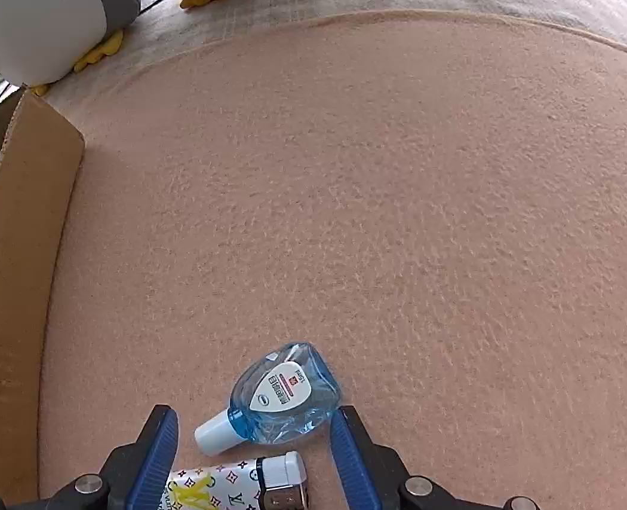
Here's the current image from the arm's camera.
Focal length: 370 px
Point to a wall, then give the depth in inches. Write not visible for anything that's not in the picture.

not visible

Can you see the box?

yes

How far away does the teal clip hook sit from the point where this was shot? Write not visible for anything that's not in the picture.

not visible

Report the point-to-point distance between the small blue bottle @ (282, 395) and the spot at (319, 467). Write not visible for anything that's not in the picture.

about 1.3 in

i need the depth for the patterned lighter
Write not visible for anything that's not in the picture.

about 4.0 in

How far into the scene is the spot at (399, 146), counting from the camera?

about 6.1 in

